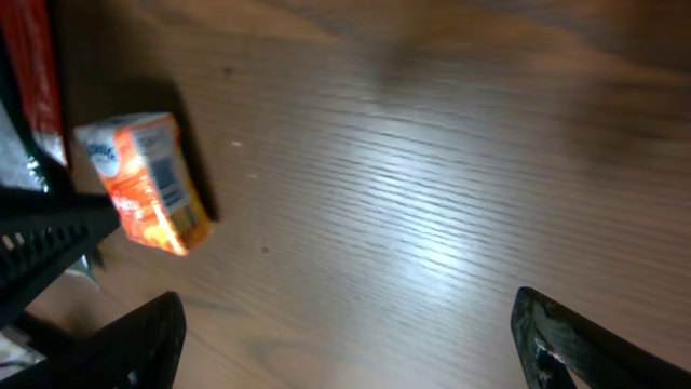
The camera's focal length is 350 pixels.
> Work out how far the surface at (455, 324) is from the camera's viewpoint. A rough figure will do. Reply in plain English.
Looks like 0.17 m.
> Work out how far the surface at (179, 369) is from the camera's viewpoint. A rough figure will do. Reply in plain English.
Looks like 0.34 m.
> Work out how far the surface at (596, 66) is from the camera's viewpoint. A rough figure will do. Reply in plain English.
Looks like 0.10 m.
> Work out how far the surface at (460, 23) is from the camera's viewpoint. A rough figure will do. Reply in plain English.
Looks like 0.11 m.
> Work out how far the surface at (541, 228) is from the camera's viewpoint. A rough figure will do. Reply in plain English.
Looks like 0.13 m.
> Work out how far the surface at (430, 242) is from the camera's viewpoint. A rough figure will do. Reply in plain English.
Looks like 0.15 m.
